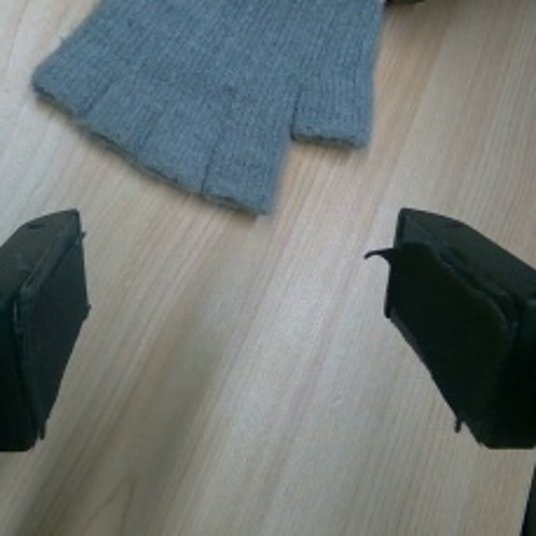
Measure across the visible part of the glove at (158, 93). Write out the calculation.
Physical size: about 12.0 cm
Edge pixels: (38, 93), (370, 93)
Apparent size = 370 - 38 = 332 px
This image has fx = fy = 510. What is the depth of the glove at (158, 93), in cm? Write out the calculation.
Distance = focal length * physical size / apparent size = 510 * 12.0 / 332 = 18.4 cm
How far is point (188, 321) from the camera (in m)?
0.164
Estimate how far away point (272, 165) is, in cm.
17.6
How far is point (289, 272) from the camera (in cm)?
17.4
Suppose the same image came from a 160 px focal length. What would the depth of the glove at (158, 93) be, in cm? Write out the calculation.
Distance = focal length * physical size / apparent size = 160 * 12.0 / 332 = 5.8 cm
